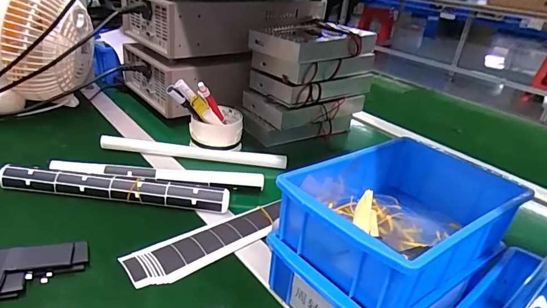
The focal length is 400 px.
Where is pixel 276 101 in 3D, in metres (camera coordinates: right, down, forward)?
(0.003, -0.089, 0.702)

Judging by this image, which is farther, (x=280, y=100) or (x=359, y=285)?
(x=280, y=100)

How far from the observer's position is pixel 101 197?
1.620ft

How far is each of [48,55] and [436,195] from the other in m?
0.614

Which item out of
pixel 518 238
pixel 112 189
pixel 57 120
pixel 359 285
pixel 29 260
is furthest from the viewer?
pixel 57 120

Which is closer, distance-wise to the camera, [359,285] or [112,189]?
[359,285]

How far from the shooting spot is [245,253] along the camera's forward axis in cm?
45.0

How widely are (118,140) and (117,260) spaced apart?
259 millimetres

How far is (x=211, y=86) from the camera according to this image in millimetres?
740

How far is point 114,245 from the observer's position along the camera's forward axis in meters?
0.424

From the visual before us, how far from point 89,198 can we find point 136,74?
0.382 m

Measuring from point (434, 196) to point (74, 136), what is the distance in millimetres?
548

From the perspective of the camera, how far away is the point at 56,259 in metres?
0.375

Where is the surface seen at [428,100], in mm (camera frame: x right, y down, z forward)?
(369, -127, 1023)

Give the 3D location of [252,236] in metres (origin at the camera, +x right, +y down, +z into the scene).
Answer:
(-0.025, 0.097, 0.465)

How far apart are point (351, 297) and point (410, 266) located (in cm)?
6.6

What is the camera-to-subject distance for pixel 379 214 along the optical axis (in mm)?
413

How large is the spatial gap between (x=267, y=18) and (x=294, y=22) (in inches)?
2.45

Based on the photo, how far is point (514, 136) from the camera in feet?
2.801

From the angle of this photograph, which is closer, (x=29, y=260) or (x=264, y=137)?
(x=29, y=260)

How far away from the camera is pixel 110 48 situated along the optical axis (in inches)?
34.29

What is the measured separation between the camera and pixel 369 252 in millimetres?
286

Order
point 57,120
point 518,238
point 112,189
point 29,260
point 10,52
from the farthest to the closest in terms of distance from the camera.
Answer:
point 57,120 → point 10,52 → point 112,189 → point 518,238 → point 29,260
